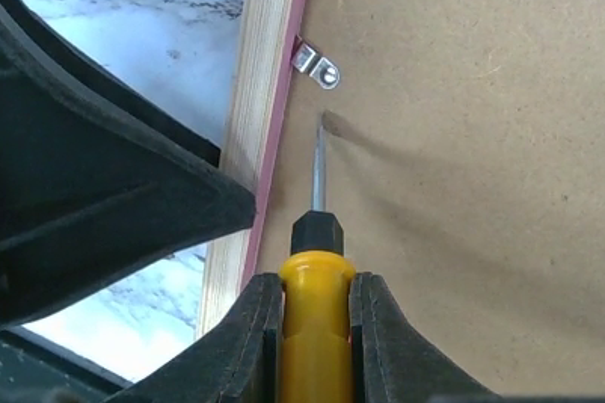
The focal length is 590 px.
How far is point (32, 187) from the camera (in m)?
0.141
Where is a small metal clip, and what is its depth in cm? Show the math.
Location: (311, 62)
Edge pixels: (296, 53), (339, 82)
Span in pixels = sqrt((339 - 296)**2 + (82 - 53)**2) = 52 px
Physical span ~ 1.6 cm
Distance = focal length * physical span / span in pixels = 590 * 1.6 / 52 = 18.2 cm
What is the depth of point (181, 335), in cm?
24.9
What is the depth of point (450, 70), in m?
0.169
